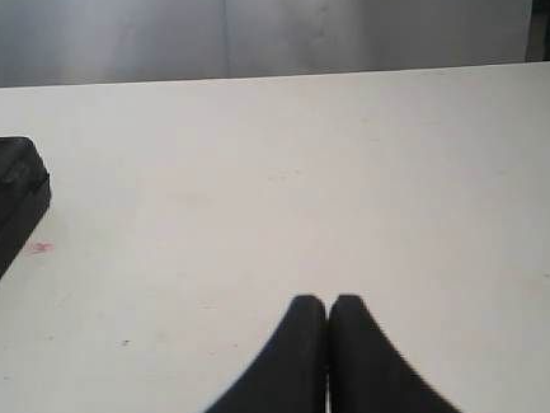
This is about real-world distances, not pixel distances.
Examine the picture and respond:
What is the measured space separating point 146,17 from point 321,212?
429mm

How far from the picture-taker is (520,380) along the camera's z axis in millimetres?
327

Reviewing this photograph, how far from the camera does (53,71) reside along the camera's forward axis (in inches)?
32.58

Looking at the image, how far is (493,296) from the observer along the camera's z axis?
37.9 cm

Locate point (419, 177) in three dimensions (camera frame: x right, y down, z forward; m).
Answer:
(0.116, -0.023, 0.494)

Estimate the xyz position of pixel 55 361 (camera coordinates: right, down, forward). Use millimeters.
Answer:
(-125, 88, 370)

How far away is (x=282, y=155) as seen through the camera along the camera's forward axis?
0.539m

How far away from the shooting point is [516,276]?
1.285 feet

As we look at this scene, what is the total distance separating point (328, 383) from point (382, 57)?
0.722m

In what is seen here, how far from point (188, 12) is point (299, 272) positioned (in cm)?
46.0

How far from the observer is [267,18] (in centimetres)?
75.5

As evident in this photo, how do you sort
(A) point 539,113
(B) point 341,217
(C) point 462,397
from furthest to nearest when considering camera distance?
(A) point 539,113
(B) point 341,217
(C) point 462,397

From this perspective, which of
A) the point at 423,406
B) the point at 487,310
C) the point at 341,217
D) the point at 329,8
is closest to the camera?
the point at 423,406

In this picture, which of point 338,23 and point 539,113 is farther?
point 338,23

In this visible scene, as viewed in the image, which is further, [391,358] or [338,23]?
[338,23]

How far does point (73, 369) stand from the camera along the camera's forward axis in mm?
364

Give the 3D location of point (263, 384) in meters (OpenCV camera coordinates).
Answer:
(-0.001, 0.024, 0.083)

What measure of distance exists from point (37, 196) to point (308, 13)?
41.5 cm

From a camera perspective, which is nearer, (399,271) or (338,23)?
(399,271)

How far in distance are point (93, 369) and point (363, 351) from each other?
11.89 inches

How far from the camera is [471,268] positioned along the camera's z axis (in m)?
0.401

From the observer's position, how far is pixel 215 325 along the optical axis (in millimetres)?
382

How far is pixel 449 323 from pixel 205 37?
52.9cm
